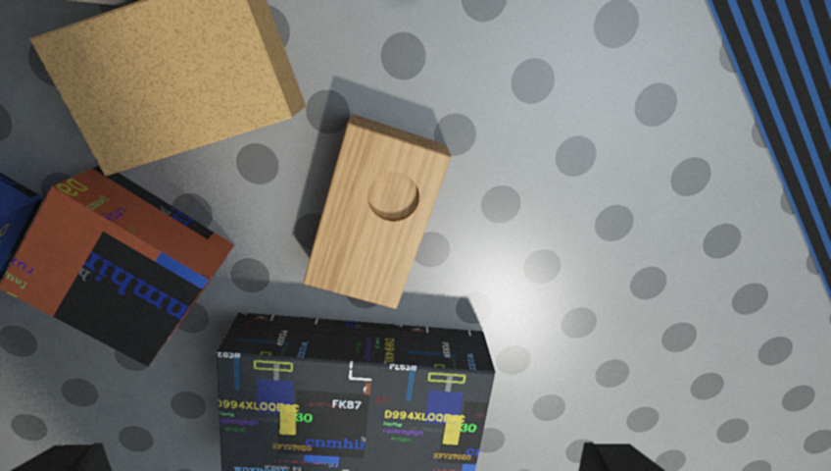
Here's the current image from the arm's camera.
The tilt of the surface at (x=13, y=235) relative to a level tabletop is 90 deg.
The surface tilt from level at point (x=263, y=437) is 0 deg.
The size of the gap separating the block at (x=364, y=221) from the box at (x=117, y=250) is 3.4cm.
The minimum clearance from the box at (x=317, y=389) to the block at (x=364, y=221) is 2.1cm.
